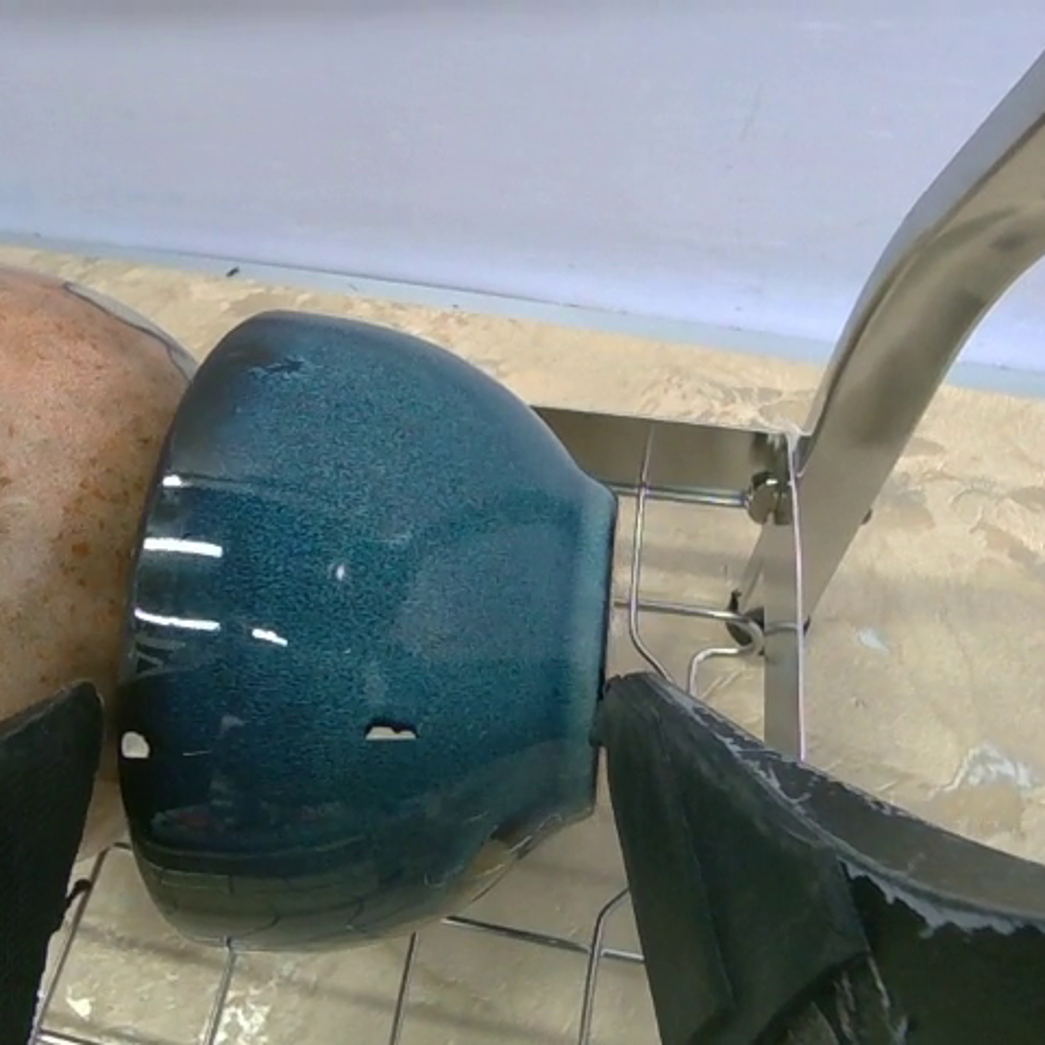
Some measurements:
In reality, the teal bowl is 2.7 inches wide.
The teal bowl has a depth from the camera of 5.1 inches.
